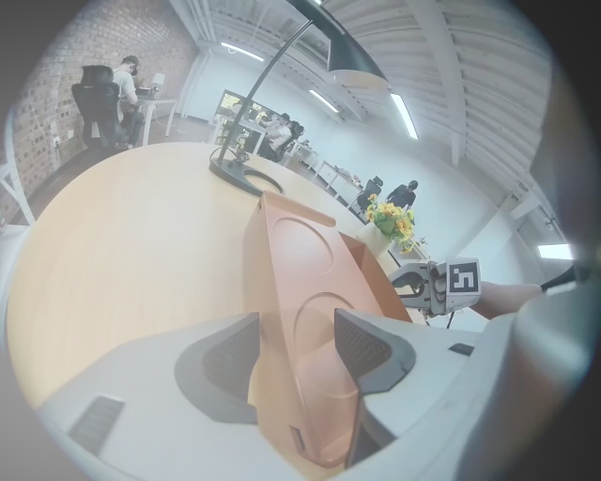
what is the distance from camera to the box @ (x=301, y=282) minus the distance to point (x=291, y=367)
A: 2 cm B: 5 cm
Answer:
B
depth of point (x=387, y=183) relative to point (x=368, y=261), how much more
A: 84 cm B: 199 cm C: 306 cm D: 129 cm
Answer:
C
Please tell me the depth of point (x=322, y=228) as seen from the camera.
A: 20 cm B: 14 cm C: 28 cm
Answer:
A
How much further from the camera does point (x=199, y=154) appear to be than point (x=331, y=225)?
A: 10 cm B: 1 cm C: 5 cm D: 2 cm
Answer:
A
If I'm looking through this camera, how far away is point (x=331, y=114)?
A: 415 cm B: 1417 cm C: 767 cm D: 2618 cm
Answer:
A
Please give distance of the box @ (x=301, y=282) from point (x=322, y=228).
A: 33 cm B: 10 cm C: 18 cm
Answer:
B
